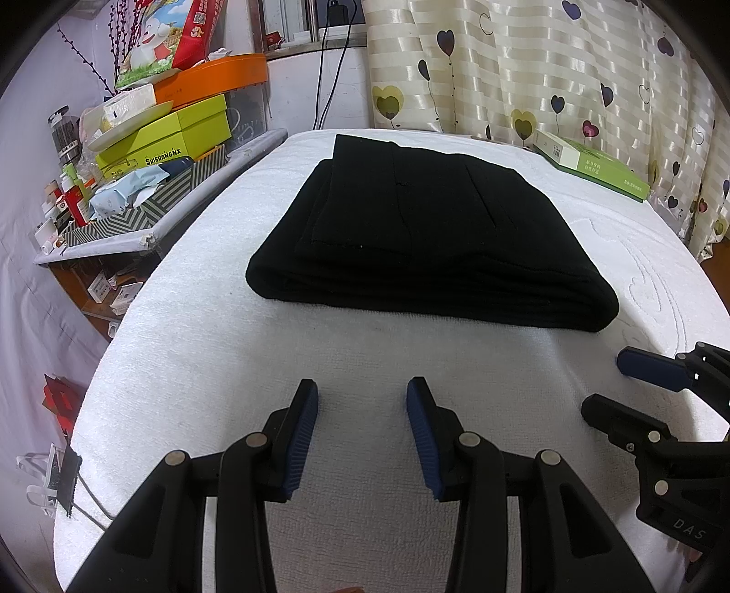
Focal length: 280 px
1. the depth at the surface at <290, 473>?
roughly 6.9cm
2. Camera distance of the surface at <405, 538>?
roughly 8.1cm
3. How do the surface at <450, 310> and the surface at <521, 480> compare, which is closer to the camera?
the surface at <521, 480>
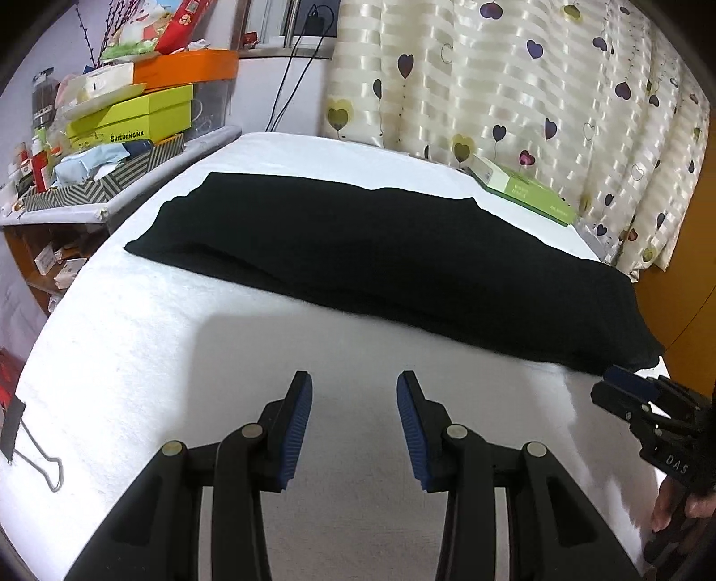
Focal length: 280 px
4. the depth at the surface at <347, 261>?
roughly 19.1cm
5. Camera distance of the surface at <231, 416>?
roughly 11.2cm
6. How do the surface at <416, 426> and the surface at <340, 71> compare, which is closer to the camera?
the surface at <416, 426>
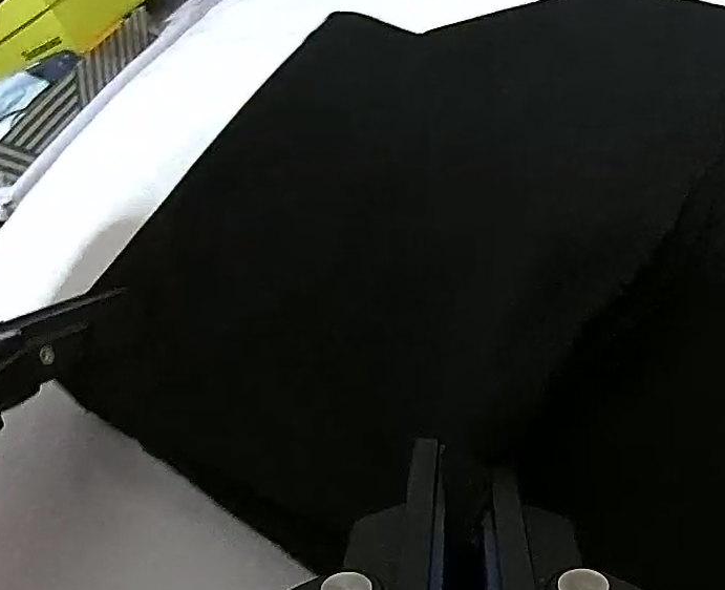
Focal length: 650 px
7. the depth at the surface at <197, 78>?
roughly 39.1cm
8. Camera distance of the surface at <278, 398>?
roughly 17.0cm
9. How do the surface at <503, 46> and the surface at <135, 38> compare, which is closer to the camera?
the surface at <503, 46>
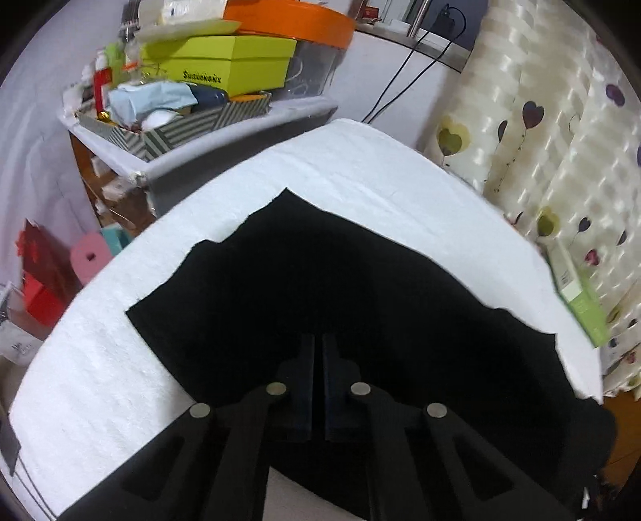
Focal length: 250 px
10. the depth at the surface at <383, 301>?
roughly 15.6cm
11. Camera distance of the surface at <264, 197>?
roughly 18.5cm
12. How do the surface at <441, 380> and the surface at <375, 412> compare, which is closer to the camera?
the surface at <375, 412>
